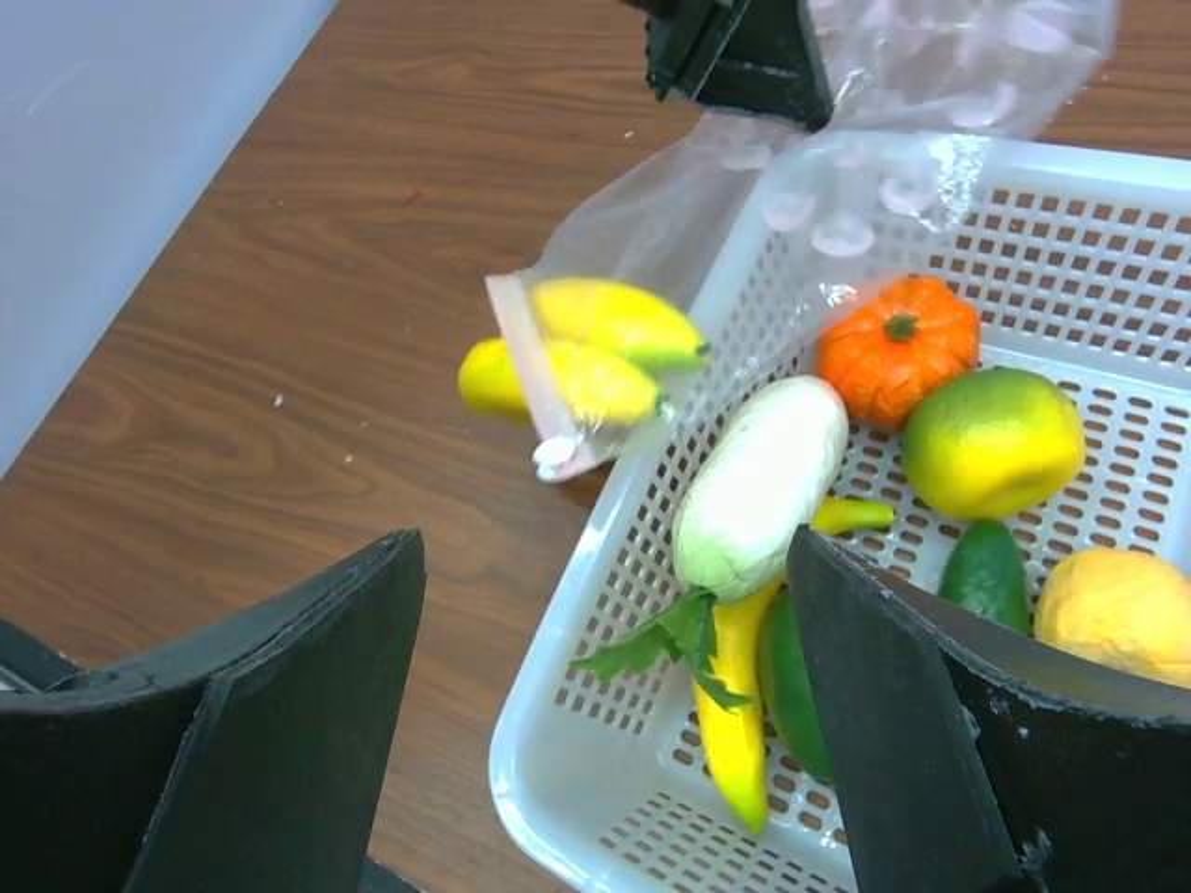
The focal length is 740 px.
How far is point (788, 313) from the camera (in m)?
0.368
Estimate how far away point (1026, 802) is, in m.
0.064
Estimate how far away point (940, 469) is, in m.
0.317
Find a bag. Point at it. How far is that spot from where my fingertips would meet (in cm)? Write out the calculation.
Where the fingertips would meet: pixel (603, 546), depth ~ 14.9 cm
Bag: pixel (1028, 51), depth ~ 31.6 cm
Forward = object depth - fingertip depth = 31.6 - 14.9 = 16.7 cm
Right of the fingertips ~ 18.4 cm
Down from the fingertips ~ -19.6 cm
Distance = sqrt(forward**2 + right**2 + down**2) = sqrt(16.7**2 + 18.4**2 + (-19.6)**2) = 31.6 cm
